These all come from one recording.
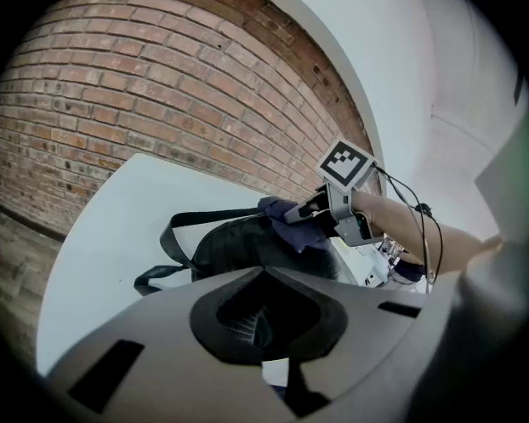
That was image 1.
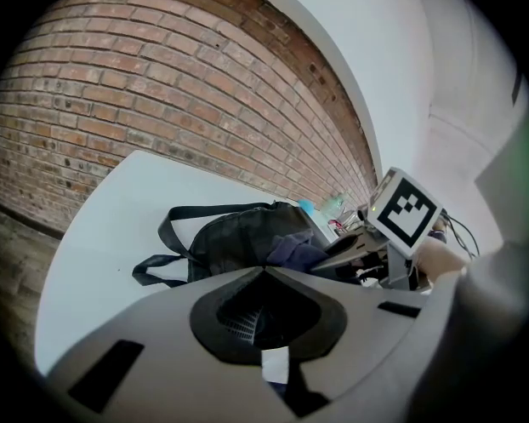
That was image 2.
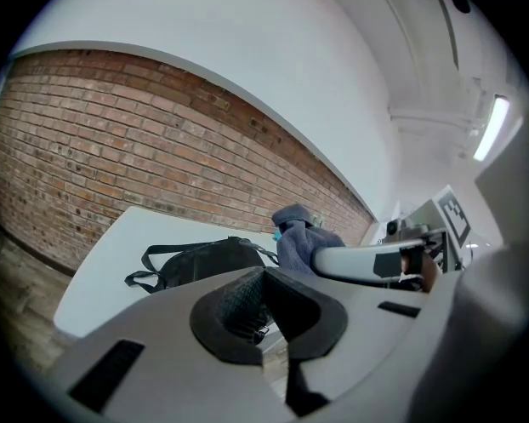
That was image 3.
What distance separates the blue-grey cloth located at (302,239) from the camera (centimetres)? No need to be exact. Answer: 12 cm.
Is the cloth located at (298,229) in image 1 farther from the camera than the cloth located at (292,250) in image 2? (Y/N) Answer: Y.
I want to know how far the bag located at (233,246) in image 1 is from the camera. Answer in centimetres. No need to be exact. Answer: 24 cm.
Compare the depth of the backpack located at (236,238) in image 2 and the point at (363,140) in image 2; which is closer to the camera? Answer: The backpack located at (236,238) in image 2.
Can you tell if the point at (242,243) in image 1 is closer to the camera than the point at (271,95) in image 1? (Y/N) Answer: Y.
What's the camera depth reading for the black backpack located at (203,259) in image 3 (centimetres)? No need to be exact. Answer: 35 cm.
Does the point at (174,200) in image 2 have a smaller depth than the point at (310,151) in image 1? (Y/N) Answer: Y.
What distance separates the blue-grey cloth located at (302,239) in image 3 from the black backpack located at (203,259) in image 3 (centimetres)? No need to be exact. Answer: 34 cm.
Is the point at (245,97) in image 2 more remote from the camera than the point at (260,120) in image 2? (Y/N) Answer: N.
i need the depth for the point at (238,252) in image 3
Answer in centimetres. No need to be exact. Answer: 39 cm.
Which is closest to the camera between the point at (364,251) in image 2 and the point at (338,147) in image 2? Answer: The point at (364,251) in image 2.
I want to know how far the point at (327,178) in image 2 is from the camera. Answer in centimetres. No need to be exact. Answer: 88 cm.
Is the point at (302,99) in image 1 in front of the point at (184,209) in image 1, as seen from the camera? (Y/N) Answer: N.
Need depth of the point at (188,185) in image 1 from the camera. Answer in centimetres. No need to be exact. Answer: 37 cm.
